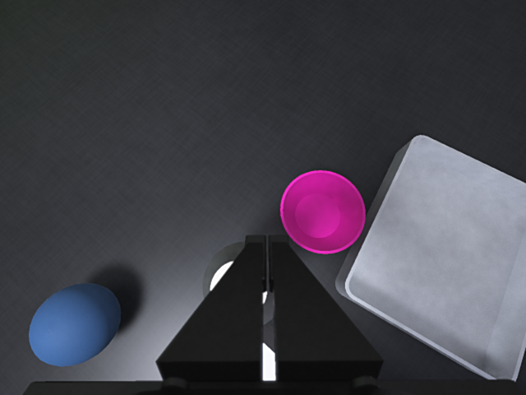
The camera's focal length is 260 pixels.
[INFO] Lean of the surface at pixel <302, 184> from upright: 30 deg
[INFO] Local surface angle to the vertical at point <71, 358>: 37 deg
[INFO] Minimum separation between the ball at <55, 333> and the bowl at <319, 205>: 17 cm
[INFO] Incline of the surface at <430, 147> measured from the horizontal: 90 deg
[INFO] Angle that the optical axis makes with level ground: 75 deg
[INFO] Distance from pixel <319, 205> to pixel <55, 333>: 26 cm
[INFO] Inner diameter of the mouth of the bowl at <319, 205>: 8 cm
